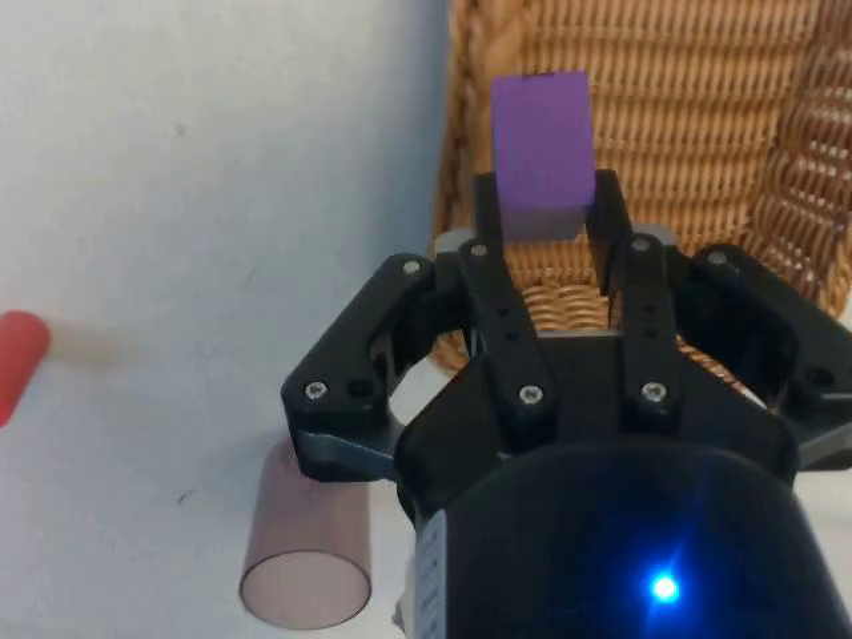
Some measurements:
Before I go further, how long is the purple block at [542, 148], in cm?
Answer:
About 4.4 cm
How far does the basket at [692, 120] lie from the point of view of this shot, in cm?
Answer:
About 37.8 cm
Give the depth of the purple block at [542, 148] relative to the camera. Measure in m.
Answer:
About 0.212 m
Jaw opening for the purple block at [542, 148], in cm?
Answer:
About 2.6 cm
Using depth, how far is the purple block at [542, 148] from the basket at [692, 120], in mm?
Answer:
About 196 mm
